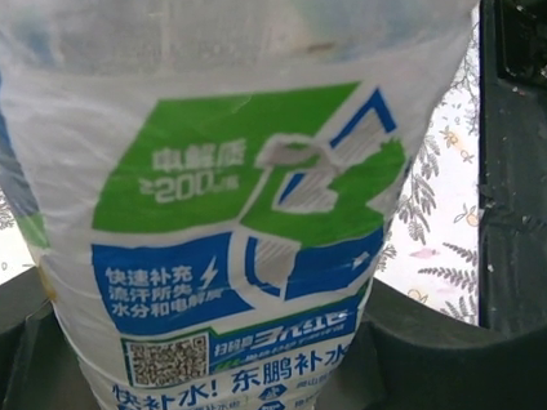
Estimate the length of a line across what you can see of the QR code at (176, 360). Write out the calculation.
Actual size ≈ 1.0 cm
Opposite edges: (129, 365), (206, 358)
Apparent size = √((206 − 129)² + (365 − 358)²) = 77 px
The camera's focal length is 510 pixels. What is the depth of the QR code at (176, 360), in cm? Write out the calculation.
Depth = focal length × actual size / apparent size = 510 × 1.0 / 77 = 6.6 cm
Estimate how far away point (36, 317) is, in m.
0.08
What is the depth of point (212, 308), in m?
0.06
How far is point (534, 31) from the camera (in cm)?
42.5
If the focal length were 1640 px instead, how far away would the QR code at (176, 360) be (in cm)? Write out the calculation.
Depth = focal length × actual size / apparent size = 1640 × 1.0 / 77 = 21.3 cm
